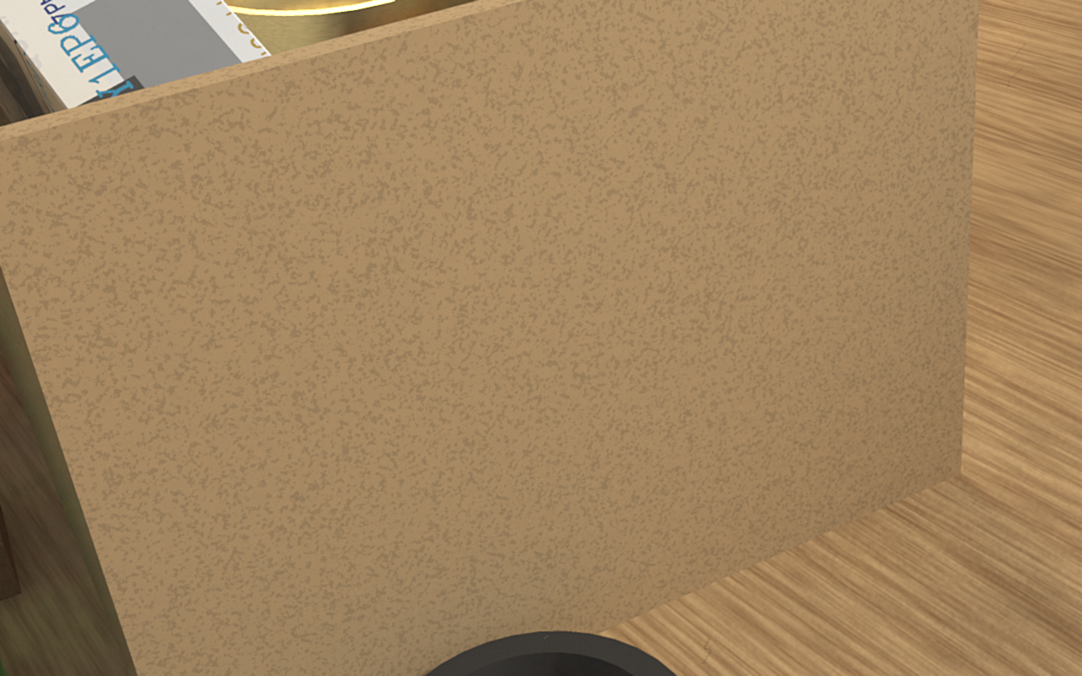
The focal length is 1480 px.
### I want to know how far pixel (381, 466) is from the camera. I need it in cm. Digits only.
43.0

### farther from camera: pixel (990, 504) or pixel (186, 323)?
pixel (990, 504)

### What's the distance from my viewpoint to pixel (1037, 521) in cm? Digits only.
52.4

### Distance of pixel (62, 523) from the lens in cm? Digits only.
59.1

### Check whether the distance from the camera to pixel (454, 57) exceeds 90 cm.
No.

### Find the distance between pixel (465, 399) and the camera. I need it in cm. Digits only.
43.4

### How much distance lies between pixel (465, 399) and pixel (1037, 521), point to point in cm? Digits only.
22.3

